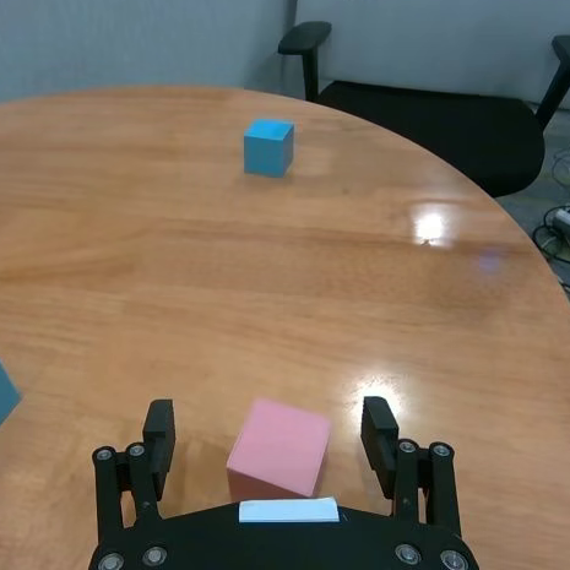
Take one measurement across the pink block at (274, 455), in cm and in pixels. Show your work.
Physical span: about 3.0 cm
Endpoints: (233, 446), (320, 465)
Apparent span = sqrt((320 - 233)^2 + (465 - 446)^2) = 89 px
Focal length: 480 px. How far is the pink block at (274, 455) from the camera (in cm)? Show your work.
Distance = focal length * physical span / apparent span = 480 * 3.0 / 89 = 16.2 cm
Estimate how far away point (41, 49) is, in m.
0.60
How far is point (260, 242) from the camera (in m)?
0.30
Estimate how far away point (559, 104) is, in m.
1.09
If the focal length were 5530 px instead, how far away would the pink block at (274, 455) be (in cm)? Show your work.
Distance = focal length * physical span / apparent span = 5530 * 3.0 / 89 = 186.4 cm
